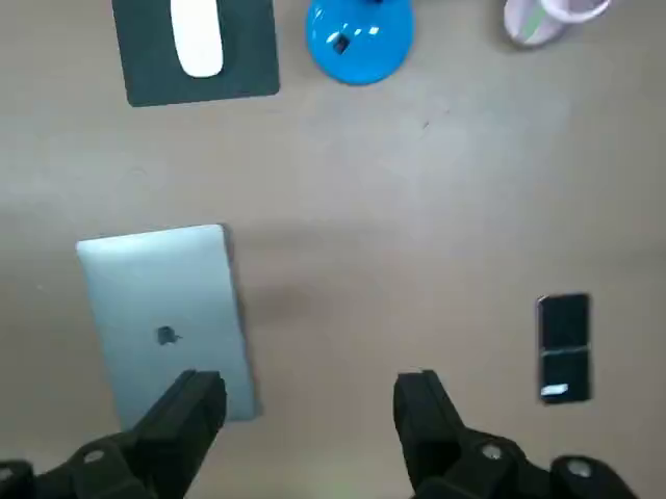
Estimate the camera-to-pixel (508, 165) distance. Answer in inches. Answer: It's about 21.6 in away.
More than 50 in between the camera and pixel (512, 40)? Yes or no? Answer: no
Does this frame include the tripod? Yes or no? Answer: no
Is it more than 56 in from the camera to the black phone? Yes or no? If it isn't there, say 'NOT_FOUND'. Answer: no
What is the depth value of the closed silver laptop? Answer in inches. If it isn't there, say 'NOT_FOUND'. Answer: 23.1 in, roughly.
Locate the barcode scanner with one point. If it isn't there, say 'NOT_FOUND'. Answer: NOT_FOUND
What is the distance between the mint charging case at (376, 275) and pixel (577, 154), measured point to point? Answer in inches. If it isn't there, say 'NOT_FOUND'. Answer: NOT_FOUND
